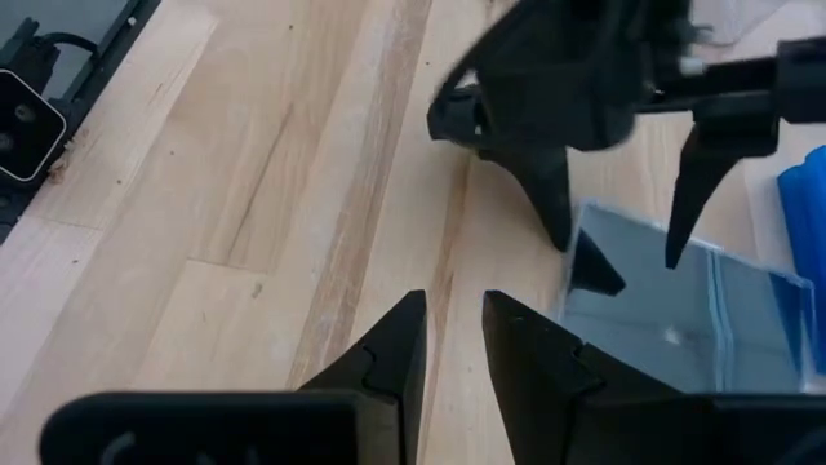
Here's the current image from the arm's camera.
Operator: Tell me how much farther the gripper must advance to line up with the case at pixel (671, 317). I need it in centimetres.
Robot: Something like 10.5 centimetres.
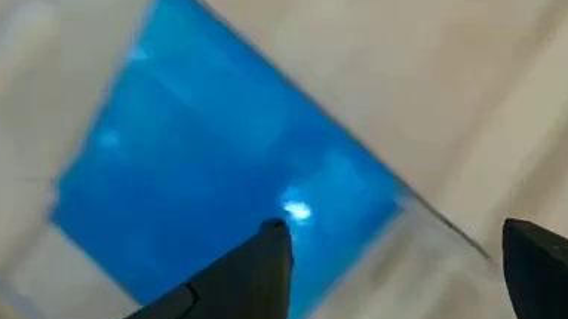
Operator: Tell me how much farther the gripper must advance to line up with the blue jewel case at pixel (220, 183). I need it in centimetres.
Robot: Something like 19.4 centimetres.
